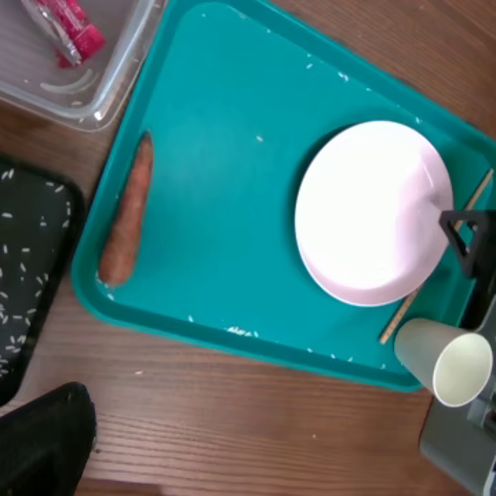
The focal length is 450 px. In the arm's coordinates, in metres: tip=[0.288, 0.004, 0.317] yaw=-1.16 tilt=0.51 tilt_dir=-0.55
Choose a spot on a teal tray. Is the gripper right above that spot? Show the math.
Teal tray: pixel (250, 90)
Where the gripper would land: (152, 228)
Gap right in the picture ≈ 0.088 m
Gap up in the picture ≈ 0.120 m
Picture right, in the arm's axes = (cos(yaw), sin(yaw)) = (cos(-1.16), sin(-1.16)) = (0.399, -0.917)
Picture up, in the arm's axes = (-sin(yaw), cos(yaw)) = (0.917, 0.399)
Move = gap right × picture right + gap up × picture up = 0.088 × (0.399, -0.917) + 0.120 × (0.917, 0.399) = (0.145, -0.033) m
Target = tip + move = (0.288, 0.004) + (0.145, -0.033) = (0.433, -0.029) m
Distance to move = √(0.145² + (-0.033)²) = 0.149 m
Lined up (within 0.02 m)? 0.149 ≥ 0.02, so no
